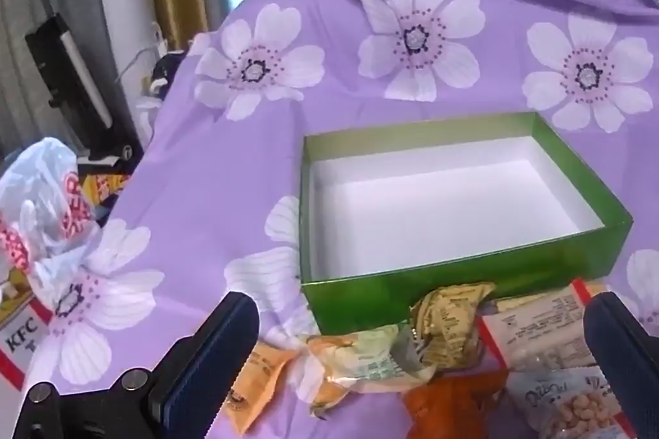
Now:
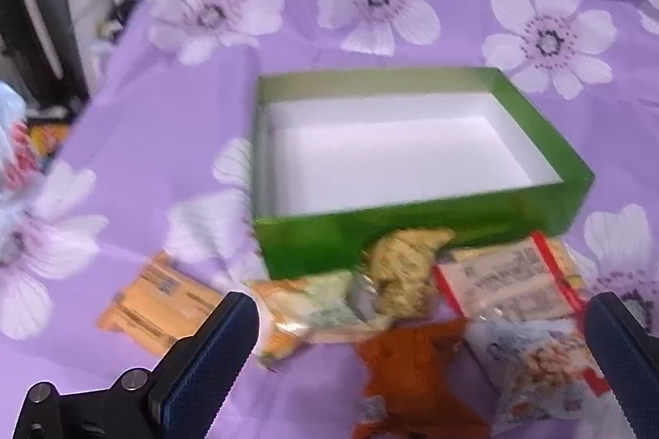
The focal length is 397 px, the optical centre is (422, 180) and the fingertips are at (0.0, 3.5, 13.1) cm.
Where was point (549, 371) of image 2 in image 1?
[583, 418]
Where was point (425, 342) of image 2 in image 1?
[464, 391]
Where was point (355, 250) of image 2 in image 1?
[402, 307]
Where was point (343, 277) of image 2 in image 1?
[388, 332]
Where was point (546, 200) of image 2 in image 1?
[586, 246]
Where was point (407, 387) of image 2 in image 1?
[446, 433]
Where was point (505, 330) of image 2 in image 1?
[543, 378]
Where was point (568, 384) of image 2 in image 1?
[601, 429]
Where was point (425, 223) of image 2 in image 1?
[468, 277]
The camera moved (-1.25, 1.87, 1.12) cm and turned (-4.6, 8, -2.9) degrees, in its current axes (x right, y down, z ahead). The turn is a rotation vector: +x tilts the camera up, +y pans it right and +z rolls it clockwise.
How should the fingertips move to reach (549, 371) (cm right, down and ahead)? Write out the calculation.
Same point in image 1: (583, 418)
Lens distortion: too large to triangulate
Estimated depth ≈ 20.0 cm
Right of the camera ≈ 7.3 cm
Down from the camera ≈ 11.0 cm
Offset = (right, down, depth) − fingertips = (7.3, 11.0, 20.0) − (0.0, 3.5, 13.1) = (7.3, 7.5, 6.9) cm
Between the fingers? no
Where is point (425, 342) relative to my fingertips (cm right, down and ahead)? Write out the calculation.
Same point in image 1: (464, 391)
Lens distortion: too large to triangulate
Estimated depth ≈ 20.7 cm
Right of the camera ≈ 0.1 cm
Down from the camera ≈ 9.0 cm
Offset = (right, down, depth) − fingertips = (0.1, 9.0, 20.7) − (0.0, 3.5, 13.1) = (0.1, 5.5, 7.6) cm
Between the fingers? no
